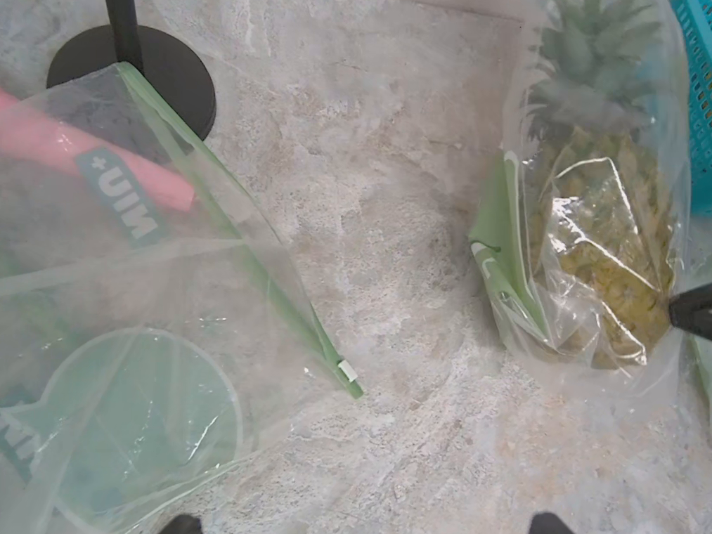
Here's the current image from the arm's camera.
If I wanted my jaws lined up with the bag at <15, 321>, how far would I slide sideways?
203 mm to the left.

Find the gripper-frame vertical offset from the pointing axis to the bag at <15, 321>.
63 mm down.

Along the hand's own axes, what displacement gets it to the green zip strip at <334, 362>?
24 mm to the left, 112 mm down and 192 mm forward.

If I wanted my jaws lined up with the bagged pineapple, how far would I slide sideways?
134 mm to the right.

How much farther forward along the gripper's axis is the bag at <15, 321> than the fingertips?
165 mm.

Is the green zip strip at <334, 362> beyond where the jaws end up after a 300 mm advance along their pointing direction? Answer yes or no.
No.

